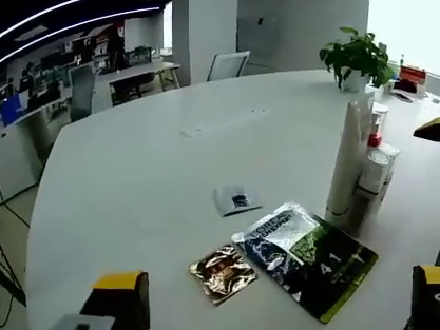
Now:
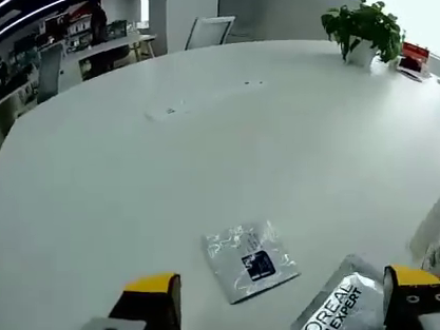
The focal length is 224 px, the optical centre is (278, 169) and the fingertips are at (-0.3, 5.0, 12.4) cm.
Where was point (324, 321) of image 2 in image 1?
[267, 226]
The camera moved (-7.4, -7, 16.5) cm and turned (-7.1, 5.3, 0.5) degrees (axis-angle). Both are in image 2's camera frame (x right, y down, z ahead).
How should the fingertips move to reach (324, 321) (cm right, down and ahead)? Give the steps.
Same point in image 1: (267, 226)
Lens distortion: too large to triangulate
Estimated depth ≈ 13.3 cm
Right of the camera ≈ 3.4 cm
Down from the camera ≈ 11.1 cm
Offset = (right, down, depth) - fingertips = (3.4, 11.1, 13.3) - (-0.3, 5.0, 12.4) = (3.7, 6.1, 0.9) cm
Is that point where the fingertips would close? no
